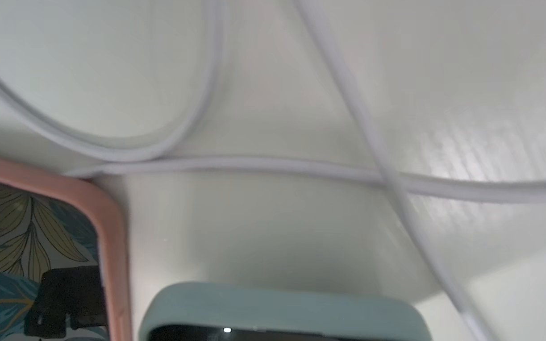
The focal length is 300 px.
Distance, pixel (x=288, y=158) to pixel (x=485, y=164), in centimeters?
5.5 centimeters.
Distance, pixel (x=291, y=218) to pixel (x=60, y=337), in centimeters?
11.5 centimeters.
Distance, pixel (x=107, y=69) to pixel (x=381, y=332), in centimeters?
10.0 centimeters.
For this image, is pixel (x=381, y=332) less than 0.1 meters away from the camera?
Yep.
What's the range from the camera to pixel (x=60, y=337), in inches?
5.0 inches.
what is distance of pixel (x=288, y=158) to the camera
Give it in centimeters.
9.1 centimeters.
